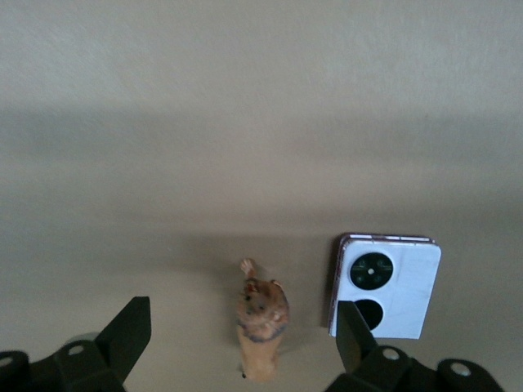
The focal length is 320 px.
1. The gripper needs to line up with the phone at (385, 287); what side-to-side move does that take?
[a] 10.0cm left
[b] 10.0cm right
b
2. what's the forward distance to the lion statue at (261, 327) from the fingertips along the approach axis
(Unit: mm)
13mm
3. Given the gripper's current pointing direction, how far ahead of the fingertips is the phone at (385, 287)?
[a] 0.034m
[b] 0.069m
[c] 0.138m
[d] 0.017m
b
